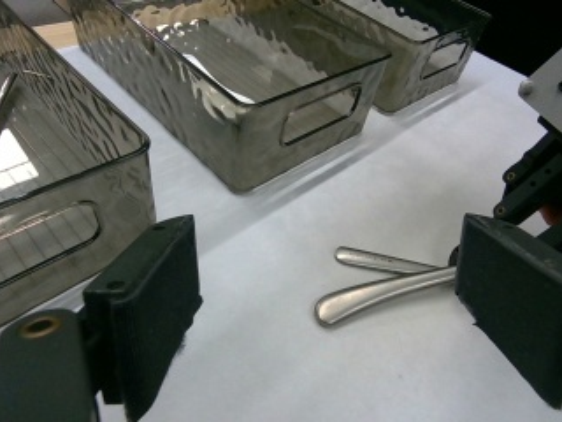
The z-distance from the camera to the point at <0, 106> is 12 in.
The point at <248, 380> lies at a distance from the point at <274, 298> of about 2 in.
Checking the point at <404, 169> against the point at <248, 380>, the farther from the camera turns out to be the point at <404, 169>.
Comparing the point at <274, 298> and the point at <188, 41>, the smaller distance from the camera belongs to the point at <274, 298>.
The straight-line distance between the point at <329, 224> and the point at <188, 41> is 11 in.
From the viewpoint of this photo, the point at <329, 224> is 11 in away.
